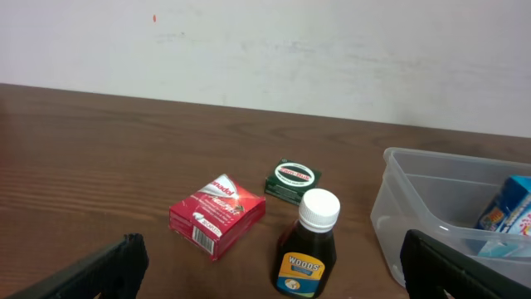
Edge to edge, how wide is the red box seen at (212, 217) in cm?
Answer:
Approximately 8.1 cm
